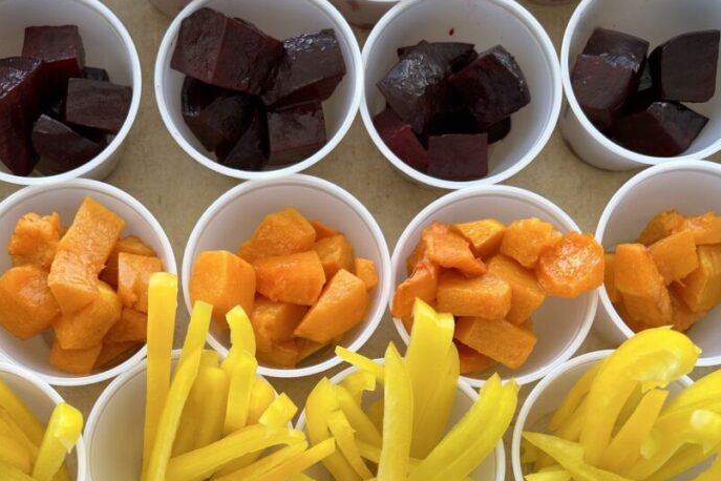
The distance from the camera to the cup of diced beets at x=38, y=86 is 51.3 cm.
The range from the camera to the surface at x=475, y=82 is 51.9 cm.
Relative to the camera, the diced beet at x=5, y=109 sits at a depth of 50.6 cm.
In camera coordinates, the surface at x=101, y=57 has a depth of 53.8 cm.
